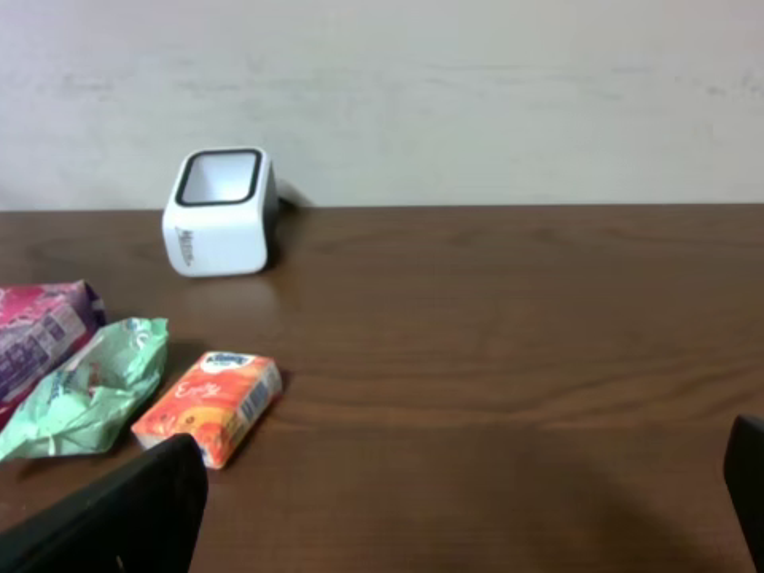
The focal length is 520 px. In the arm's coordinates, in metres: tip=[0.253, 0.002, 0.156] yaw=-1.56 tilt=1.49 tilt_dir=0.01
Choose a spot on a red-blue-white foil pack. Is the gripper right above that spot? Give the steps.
Red-blue-white foil pack: at (21, 327)
Going straight down, the gripper lands: below the picture
Offset right in the picture ≈ -0.272 m
Offset up in the picture ≈ 0.199 m
Picture right, in the arm's axes = (cos(yaw), sin(yaw)) = (cos(-1.56), sin(-1.56)) = (0.011, -1.000)
Picture up, in the arm's axes = (-sin(yaw), cos(yaw)) = (1.000, 0.011)
Move = offset right × picture right + offset up × picture up = -0.272 × (0.011, -1.000) + 0.199 × (1.000, 0.011) = (0.196, 0.274) m
Goal = tip + move = (0.253, 0.002) + (0.196, 0.274) = (0.449, 0.276) m
Length of the move = √(0.196² + 0.274²) = 0.337 m
Lined up (within 0.02 m)? 0.337 ≥ 0.02, so no
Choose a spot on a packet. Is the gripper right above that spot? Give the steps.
Packet: at (67, 420)
Going straight down, the gripper lands: below the picture
Offset right in the picture ≈ -0.213 m
Offset up in the picture ≈ 0.141 m
Picture right, in the arm's axes = (cos(yaw), sin(yaw)) = (cos(-1.56), sin(-1.56)) = (0.011, -1.000)
Picture up, in the arm's axes = (-sin(yaw), cos(yaw)) = (1.000, 0.011)
Move = offset right × picture right + offset up × picture up = -0.213 × (0.011, -1.000) + 0.141 × (1.000, 0.011) = (0.139, 0.215) m
Goal = tip + move = (0.253, 0.002) + (0.139, 0.215) = (0.392, 0.217) m
Length of the move = √(0.139² + 0.215²) = 0.256 m
Lined up (within 0.02 m)? 0.256 ≥ 0.02, so no
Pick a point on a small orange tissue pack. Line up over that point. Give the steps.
Small orange tissue pack: at (209, 408)
Going straight down, the gripper lands: below the picture
Offset right in the picture ≈ -0.143 m
Offset up in the picture ≈ 0.157 m
Picture right, in the arm's axes = (cos(yaw), sin(yaw)) = (cos(-1.56), sin(-1.56)) = (0.011, -1.000)
Picture up, in the arm's axes = (-sin(yaw), cos(yaw)) = (1.000, 0.011)
Move = offset right × picture right + offset up × picture up = -0.143 × (0.011, -1.000) + 0.157 × (1.000, 0.011) = (0.155, 0.145) m
Goal = tip + move = (0.253, 0.002) + (0.155, 0.145) = (0.408, 0.147) m
Length of the move = √(0.155² + 0.145²) = 0.212 m
Lined up before the move (within 0.02 m)? 0.212 ≥ 0.02, so no
